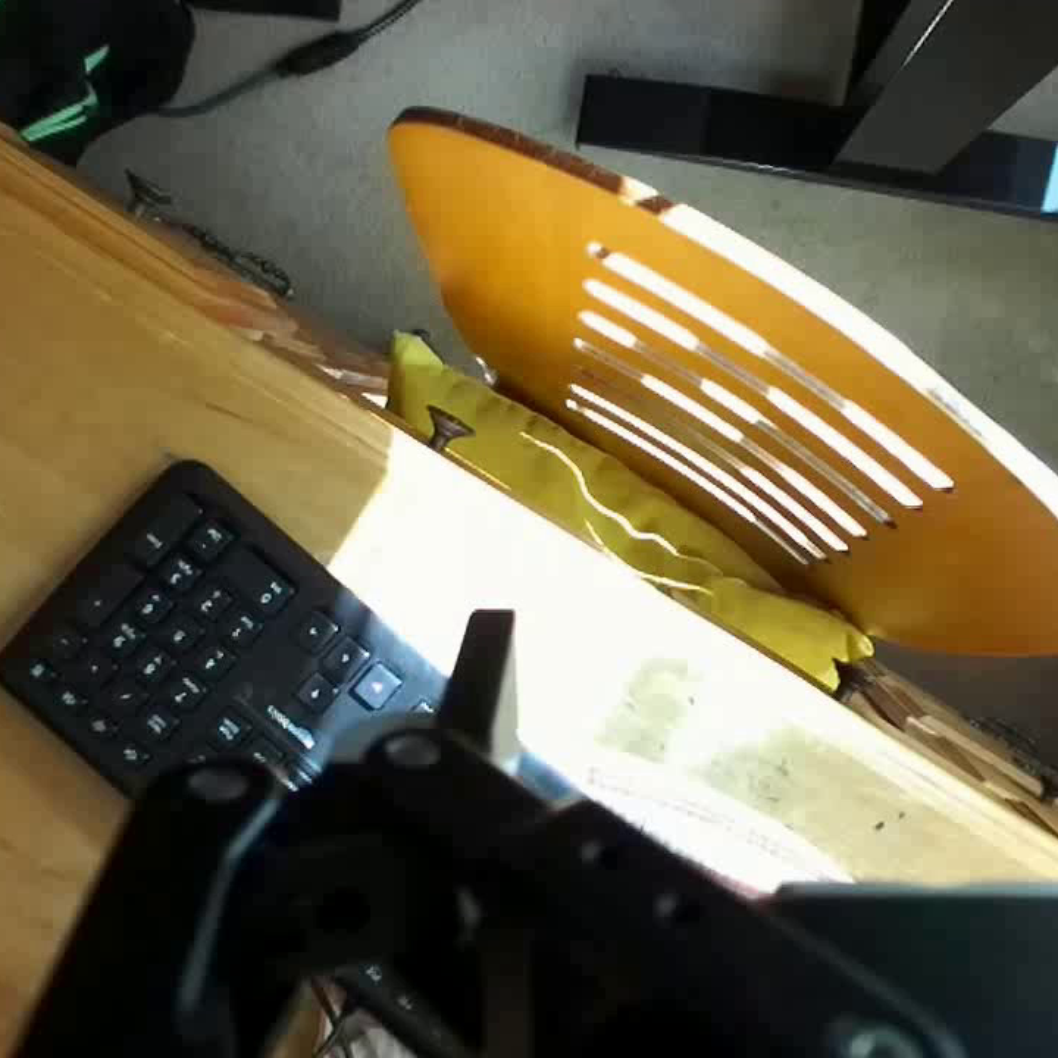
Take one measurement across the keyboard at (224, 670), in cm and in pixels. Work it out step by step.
True size ≈ 13.8 cm
Edge pixels: (119, 788), (320, 564)
Size in the image = √((320 - 119)² + (788 - 564)²) = 301 px
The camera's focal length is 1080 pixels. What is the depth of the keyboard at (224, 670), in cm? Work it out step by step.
Depth = focal length · true size / size in the image = 1080 · 13.8 / 301 = 49.5 cm
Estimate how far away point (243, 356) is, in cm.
51.9
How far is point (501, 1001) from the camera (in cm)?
9.7
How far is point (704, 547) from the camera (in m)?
0.811
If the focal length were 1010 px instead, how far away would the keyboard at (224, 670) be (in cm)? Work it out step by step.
Depth = focal length · true size / size in the image = 1010 · 13.8 / 301 = 46.3 cm
